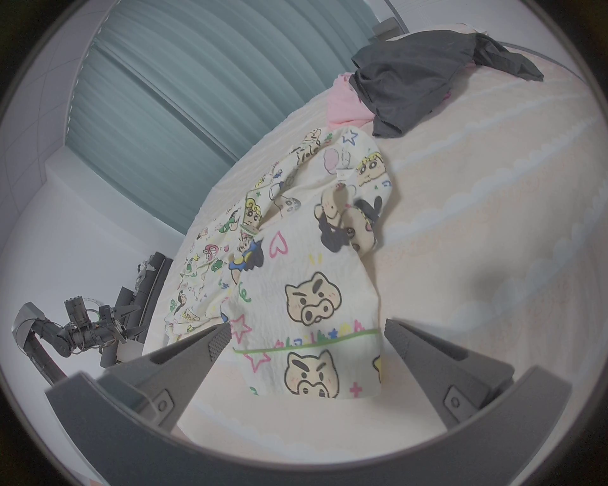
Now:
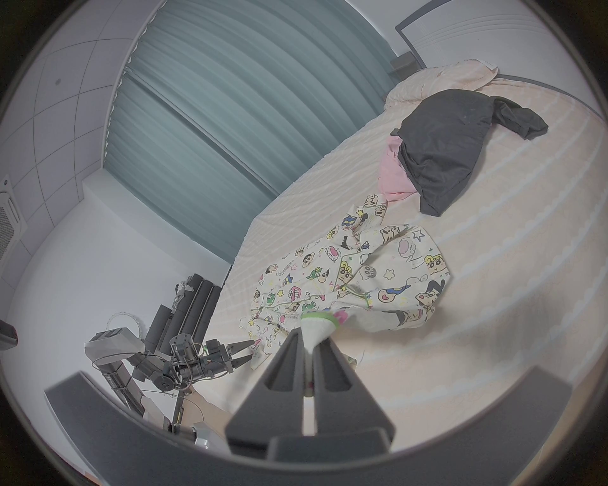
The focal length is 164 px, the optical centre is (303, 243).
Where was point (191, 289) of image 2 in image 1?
[152, 269]
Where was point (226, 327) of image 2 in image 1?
[164, 304]
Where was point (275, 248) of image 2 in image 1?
[216, 212]
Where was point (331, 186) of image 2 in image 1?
[282, 139]
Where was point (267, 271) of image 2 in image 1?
[198, 237]
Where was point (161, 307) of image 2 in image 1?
[123, 289]
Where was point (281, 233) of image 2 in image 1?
[225, 196]
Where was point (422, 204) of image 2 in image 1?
[376, 125]
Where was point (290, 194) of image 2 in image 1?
[247, 157]
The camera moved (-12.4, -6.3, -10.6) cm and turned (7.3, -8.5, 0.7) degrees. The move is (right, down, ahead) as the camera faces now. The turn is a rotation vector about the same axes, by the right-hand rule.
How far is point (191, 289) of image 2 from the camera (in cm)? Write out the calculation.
Match in image 1: (152, 269)
Lens distortion: too large to triangulate
Depth by eye: about 198.7 cm
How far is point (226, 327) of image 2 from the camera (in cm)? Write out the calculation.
Match in image 1: (164, 304)
Lens distortion: too large to triangulate
Depth by eye: about 65.7 cm
